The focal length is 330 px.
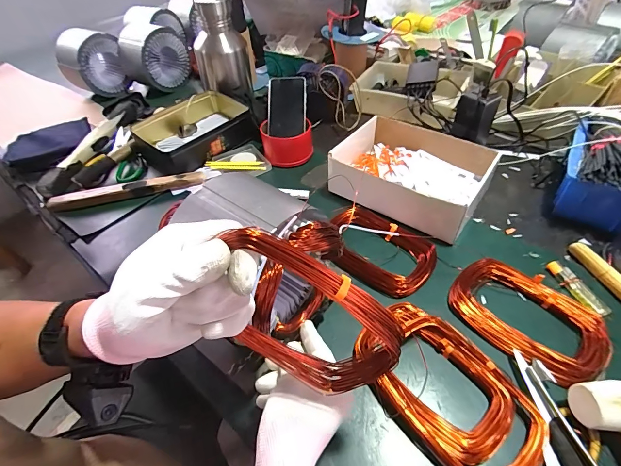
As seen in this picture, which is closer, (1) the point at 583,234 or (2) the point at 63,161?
(1) the point at 583,234

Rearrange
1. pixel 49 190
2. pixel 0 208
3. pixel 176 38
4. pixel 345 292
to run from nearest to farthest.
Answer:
pixel 345 292
pixel 49 190
pixel 176 38
pixel 0 208

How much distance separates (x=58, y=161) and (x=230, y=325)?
2.293 feet

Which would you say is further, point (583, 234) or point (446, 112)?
point (446, 112)

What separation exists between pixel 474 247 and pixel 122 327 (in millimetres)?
496

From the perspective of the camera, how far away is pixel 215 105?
805 millimetres

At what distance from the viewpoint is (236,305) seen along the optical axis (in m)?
0.23

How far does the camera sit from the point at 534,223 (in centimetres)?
56.0

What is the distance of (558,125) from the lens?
0.64 metres

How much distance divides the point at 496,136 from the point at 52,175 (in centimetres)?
93.0

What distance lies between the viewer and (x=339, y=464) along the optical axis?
347 mm

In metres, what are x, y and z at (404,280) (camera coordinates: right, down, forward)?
(0.132, 0.067, 0.471)

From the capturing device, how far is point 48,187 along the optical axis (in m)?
0.65

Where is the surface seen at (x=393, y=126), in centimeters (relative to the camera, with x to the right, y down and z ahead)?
(16.5, -21.1, 66.5)

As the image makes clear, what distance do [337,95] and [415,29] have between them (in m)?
0.67

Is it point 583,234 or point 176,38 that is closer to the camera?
point 583,234

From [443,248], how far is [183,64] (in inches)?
35.42

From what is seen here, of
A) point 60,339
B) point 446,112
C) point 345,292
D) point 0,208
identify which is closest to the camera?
point 345,292

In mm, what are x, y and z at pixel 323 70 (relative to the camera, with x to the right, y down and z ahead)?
(29, -352, 727)

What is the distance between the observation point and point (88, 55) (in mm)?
877

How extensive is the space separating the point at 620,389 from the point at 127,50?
3.884 feet

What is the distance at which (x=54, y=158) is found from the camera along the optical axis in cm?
71.8

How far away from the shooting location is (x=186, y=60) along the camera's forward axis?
3.196 ft
